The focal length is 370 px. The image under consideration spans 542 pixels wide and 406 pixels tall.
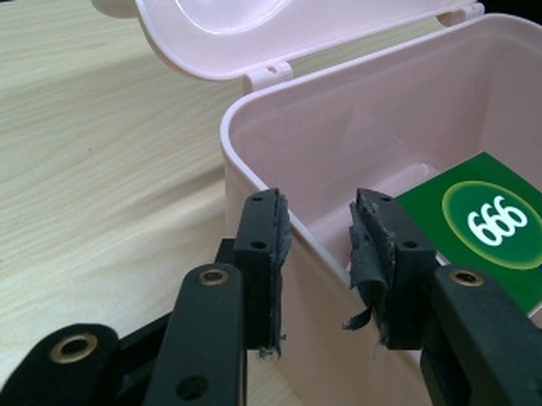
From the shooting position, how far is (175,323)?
0.058 meters

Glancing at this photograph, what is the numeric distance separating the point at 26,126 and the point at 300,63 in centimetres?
25.5

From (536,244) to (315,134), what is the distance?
11.8 centimetres

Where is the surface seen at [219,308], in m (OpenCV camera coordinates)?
(-0.008, 0.017, 0.061)

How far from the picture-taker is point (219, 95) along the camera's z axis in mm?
335

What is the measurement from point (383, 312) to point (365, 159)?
0.165m

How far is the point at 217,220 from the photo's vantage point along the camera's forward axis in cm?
25.2

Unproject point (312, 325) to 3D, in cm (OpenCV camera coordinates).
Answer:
(1.3, 3.9, 11.6)

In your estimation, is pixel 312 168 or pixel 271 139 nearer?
pixel 271 139

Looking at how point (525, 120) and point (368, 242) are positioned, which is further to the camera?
point (525, 120)

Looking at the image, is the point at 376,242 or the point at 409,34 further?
the point at 409,34

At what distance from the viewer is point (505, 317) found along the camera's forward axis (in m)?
0.057

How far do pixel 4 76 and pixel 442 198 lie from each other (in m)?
0.354

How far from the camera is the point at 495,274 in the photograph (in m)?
0.156

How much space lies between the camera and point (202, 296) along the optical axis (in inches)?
2.51

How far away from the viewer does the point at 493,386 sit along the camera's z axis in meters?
0.047

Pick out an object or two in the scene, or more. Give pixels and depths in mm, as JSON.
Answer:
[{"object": "green carton", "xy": [514, 227], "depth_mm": 173}]

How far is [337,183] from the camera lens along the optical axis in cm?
22.6
